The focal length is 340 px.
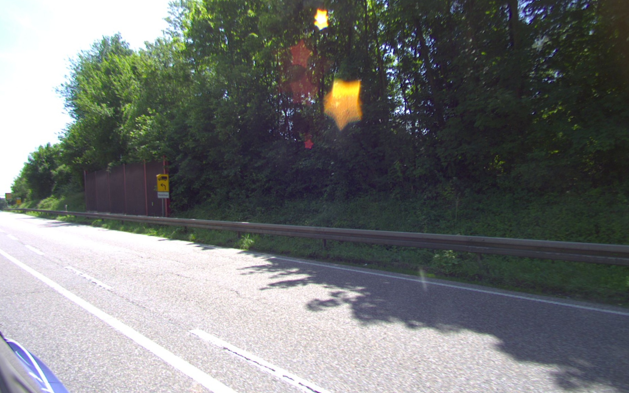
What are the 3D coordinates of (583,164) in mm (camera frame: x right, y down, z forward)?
(7315, -855, 9457)

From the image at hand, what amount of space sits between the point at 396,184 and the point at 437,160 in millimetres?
1601

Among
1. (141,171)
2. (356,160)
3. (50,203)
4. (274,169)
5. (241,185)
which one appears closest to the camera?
(356,160)

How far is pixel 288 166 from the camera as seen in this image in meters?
16.0

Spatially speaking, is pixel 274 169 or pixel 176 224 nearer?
pixel 176 224

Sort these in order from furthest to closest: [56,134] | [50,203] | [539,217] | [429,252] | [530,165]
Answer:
[50,203] > [56,134] > [530,165] > [539,217] > [429,252]

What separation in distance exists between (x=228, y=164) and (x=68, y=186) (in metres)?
45.6

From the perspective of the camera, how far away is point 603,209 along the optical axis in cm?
823

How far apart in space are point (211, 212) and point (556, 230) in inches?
594

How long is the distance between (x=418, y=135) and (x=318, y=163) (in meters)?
3.95

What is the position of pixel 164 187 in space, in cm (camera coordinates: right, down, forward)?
(-780, -45, 1779)

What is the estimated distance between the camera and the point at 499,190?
10.8 meters

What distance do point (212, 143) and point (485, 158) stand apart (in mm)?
14245

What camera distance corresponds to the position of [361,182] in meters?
13.7

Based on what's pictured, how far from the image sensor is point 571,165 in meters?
9.47

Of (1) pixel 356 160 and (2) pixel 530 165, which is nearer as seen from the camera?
(2) pixel 530 165

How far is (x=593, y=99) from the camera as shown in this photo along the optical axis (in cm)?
888

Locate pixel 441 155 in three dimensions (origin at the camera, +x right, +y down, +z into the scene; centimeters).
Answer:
(439, -138, 1193)

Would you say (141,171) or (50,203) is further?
(50,203)

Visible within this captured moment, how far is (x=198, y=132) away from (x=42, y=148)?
6038cm

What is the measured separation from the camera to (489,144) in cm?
1080

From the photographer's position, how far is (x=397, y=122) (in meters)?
12.3

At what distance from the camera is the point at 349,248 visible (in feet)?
33.0
